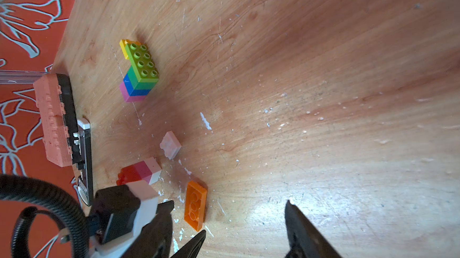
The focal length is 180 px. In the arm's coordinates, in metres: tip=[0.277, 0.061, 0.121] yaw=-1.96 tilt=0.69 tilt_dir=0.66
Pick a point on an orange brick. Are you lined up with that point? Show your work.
Orange brick: at (195, 205)
Going straight down, the gripper lands at: (291, 154)
Error right in the image ≈ -0.131 m
Error up in the image ≈ -0.099 m
Image right, in the arm's axes = (cos(yaw), sin(yaw)) = (cos(-1.96), sin(-1.96)) = (-0.379, -0.925)
Image up, in the arm's axes = (-sin(yaw), cos(yaw)) = (0.925, -0.379)
Move = error right * image right + error up * image up = -0.131 * (-0.379, -0.925) + (-0.099) * (0.925, -0.379) = (-0.042, 0.159) m
Target = tip + move = (0.277, 0.061) + (-0.042, 0.159) = (0.235, 0.220) m
Length of the move = sqrt((-0.042)^2 + 0.159^2) = 0.164 m
Lined up (within 0.02 m)? 0.164 >= 0.02, so no
